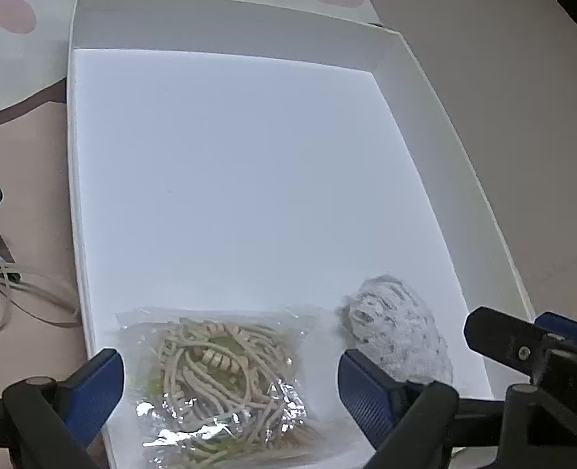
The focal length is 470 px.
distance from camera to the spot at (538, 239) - 18 in
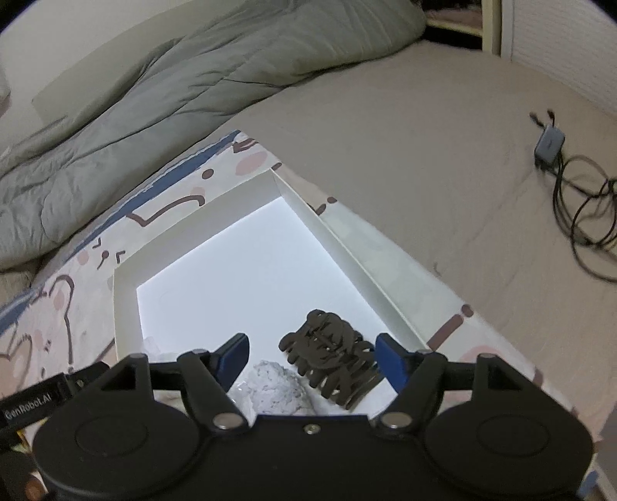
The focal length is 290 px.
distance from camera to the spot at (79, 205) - 20 in
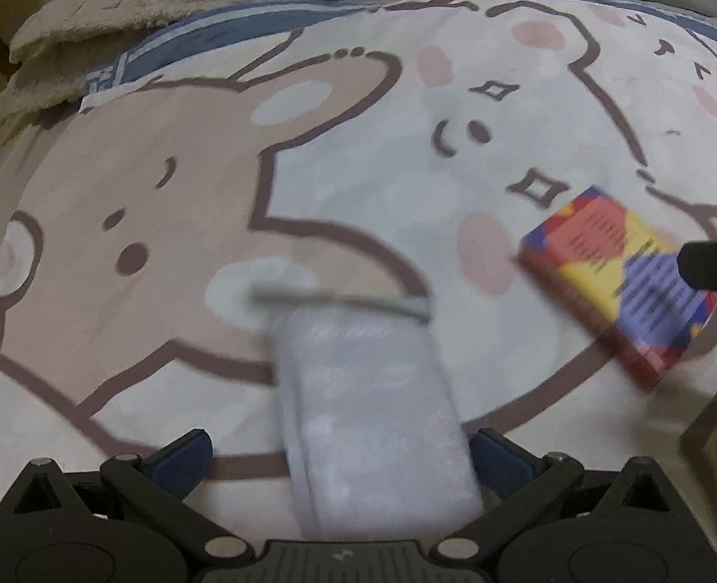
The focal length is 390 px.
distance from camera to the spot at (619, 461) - 5 in
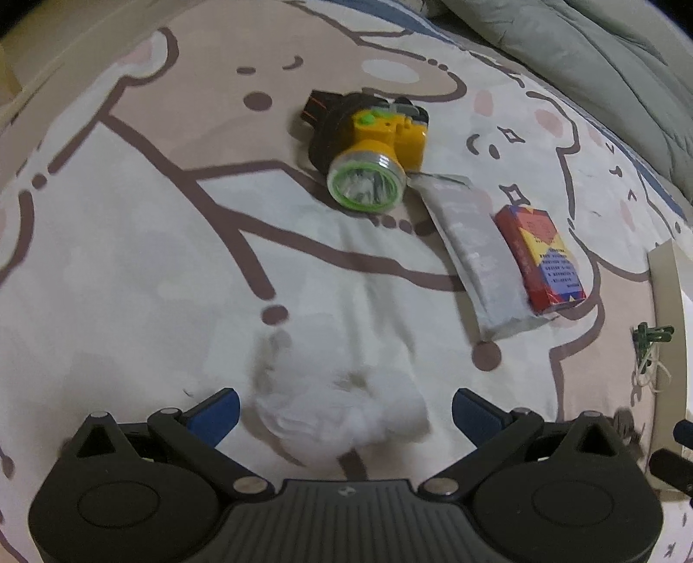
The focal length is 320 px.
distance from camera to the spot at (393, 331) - 8 in
